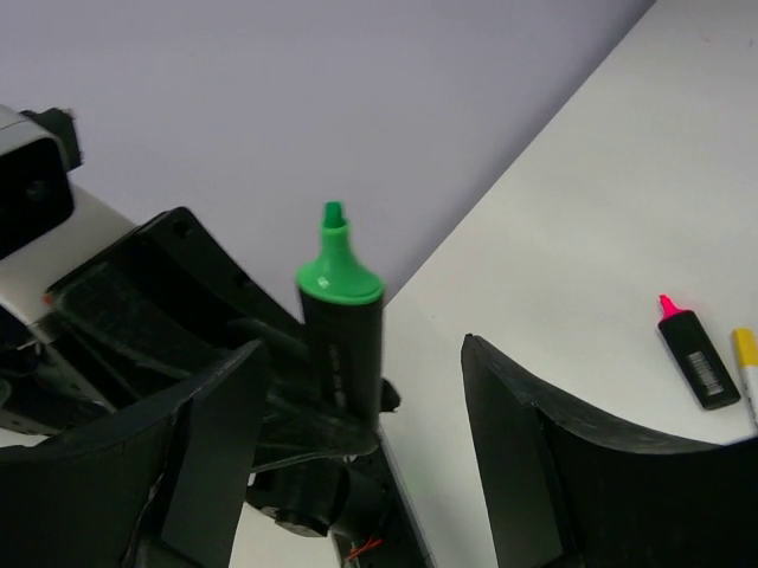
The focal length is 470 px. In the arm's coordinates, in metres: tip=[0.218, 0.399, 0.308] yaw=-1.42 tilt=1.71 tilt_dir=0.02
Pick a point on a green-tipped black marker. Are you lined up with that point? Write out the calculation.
Green-tipped black marker: pixel (340, 292)
Spot straight below the gripper: (364, 348)
Gap right in the image ≈ 0.011 m (measured in the arm's xy plane; from this camera angle, the point appears left of the landing spot)
Gap up in the image ≈ -0.001 m
Image right, in the arm's axes = (cos(yaw), sin(yaw)) = (cos(-1.42), sin(-1.42)) = (0.150, -0.989)
Image up, in the arm's axes = (-sin(yaw), cos(yaw)) = (0.989, 0.150)
Move = gap right × image right + gap up × image up = 0.011 × (0.150, -0.989) + (-0.001) × (0.989, 0.150) = (0.001, -0.011) m
New position = tip + move = (0.218, 0.399) + (0.001, -0.011) = (0.219, 0.388) m
Distance to move = √(0.001² + (-0.011)²) = 0.011 m
Lined up (within 0.02 m)? 0.011 < 0.02, so yes
